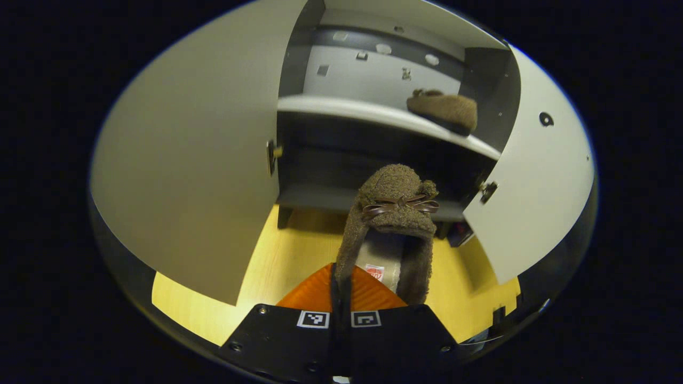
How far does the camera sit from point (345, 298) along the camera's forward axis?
3.29 inches

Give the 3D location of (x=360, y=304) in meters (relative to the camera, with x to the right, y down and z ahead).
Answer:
(0.012, 0.071, 0.078)

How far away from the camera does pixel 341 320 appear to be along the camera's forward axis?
61mm

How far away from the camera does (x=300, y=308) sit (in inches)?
2.85

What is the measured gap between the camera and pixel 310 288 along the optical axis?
96 mm

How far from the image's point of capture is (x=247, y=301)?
208 mm

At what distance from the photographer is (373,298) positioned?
3.35 inches

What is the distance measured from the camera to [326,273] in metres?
0.120

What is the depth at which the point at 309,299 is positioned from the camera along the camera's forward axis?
83 mm

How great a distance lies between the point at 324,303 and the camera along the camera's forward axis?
0.260ft

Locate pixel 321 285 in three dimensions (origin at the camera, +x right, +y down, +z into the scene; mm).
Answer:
(-13, 71, 102)
